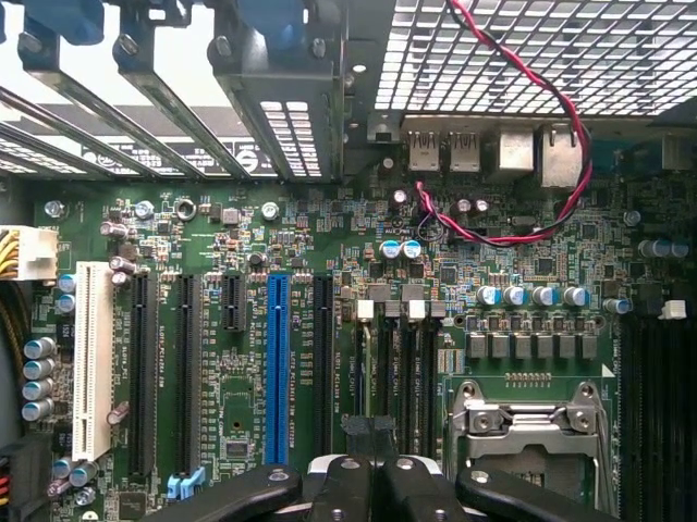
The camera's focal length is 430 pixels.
Q: Straight-line distance, point column 501, row 115 to point column 82, row 266? Report lengths in inches. Round it.
A: ~7 inches.
Q: Estimate the camera's range to point column 188, row 286. Report lengths in inches. Round it.
A: ~8 inches.
Q: From this vantage point, how far off is point column 82, row 266? Report lengths in inches. Round it.
A: ~7 inches.
Q: What depth would a depth sensor at the camera report for point column 258, row 222? Report lengths in inches. Round it.
A: ~8 inches.
Q: Estimate how far from the lens point column 178, row 387 is. Report lengths in inches. Round it.
A: ~8 inches.
Q: What depth does the camera see point column 632, row 259 at? Report lengths in inches. Round it.
A: ~8 inches.
